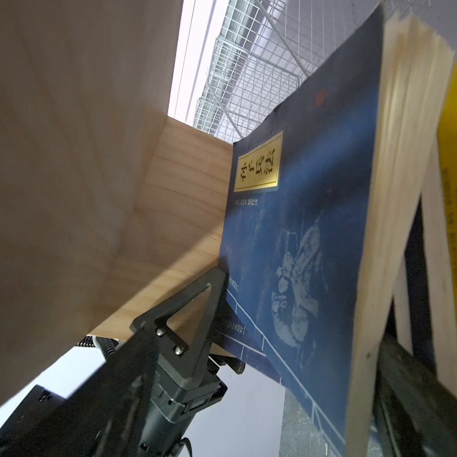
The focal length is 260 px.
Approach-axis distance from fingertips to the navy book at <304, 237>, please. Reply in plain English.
Along the tool axis, the navy book at <304, 237> sits beyond the tool tip by 38 mm.
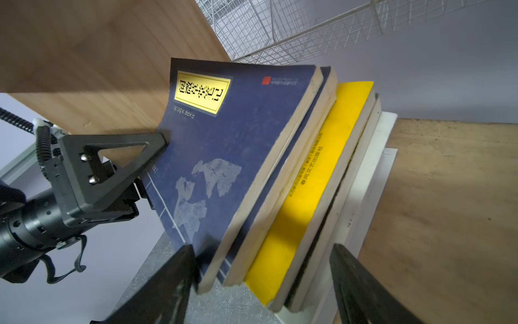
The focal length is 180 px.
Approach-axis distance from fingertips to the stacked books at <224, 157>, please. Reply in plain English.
Along the tool axis, the stacked books at <224, 157> sits beyond the tool tip by 49 mm.
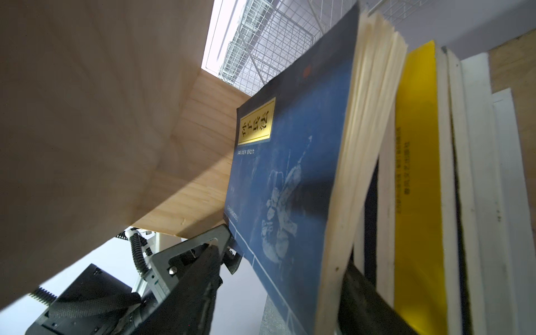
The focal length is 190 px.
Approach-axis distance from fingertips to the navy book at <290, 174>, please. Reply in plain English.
Along the tool axis, the navy book at <290, 174> sits beyond the tool tip by 28 mm.
